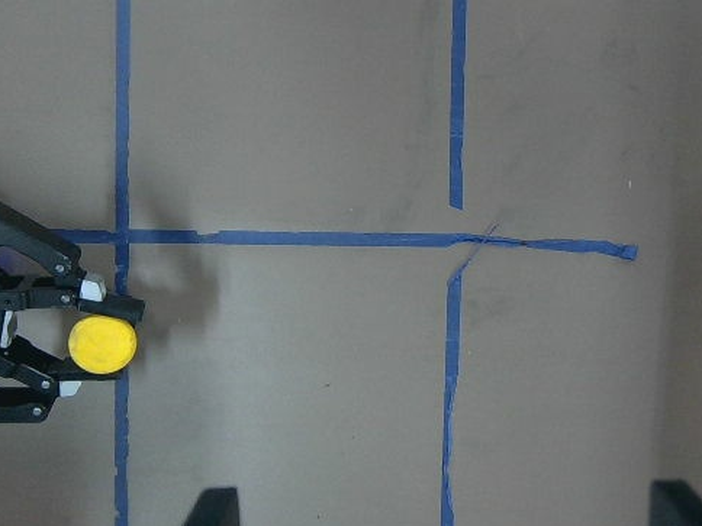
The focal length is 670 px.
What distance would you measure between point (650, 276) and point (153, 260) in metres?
0.361

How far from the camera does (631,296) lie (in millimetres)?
483

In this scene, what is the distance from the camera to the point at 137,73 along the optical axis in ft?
1.590

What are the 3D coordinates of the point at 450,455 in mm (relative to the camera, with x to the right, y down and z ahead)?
(73, 142, 493)

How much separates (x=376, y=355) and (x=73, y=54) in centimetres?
30.4

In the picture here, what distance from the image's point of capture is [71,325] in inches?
19.53

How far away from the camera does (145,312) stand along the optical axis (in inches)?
19.47

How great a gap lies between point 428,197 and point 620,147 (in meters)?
0.144

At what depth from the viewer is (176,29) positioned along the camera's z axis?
1.581 feet

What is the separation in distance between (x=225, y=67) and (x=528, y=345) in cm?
29.6

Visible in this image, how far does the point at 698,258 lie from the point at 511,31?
8.46 inches

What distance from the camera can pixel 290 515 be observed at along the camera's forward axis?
19.64 inches

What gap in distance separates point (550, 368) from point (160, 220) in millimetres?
302

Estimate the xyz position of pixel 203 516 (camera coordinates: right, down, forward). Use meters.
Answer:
(-0.029, 0.049, 0.133)

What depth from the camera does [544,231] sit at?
482 mm

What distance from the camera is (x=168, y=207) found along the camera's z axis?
489mm

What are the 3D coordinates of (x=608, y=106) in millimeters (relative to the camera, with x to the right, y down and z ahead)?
(186, -113, 476)

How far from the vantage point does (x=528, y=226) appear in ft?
1.582
